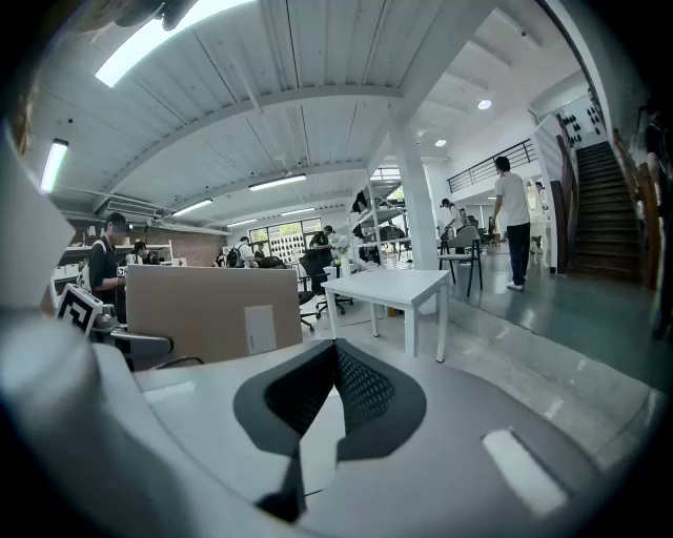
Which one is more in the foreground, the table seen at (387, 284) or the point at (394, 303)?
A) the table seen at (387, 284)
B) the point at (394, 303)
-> B)
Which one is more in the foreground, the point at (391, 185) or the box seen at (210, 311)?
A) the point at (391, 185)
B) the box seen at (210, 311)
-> B)
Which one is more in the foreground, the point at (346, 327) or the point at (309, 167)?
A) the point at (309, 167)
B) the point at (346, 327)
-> B)
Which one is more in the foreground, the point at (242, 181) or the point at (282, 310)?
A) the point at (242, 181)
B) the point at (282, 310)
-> B)
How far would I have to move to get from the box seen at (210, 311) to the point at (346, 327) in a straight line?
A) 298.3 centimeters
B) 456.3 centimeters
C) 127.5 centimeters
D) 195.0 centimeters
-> D)
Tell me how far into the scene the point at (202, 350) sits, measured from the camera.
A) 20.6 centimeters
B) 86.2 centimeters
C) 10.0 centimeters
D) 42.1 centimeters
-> A)
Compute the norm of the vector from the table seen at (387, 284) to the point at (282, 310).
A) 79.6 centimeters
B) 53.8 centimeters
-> A)
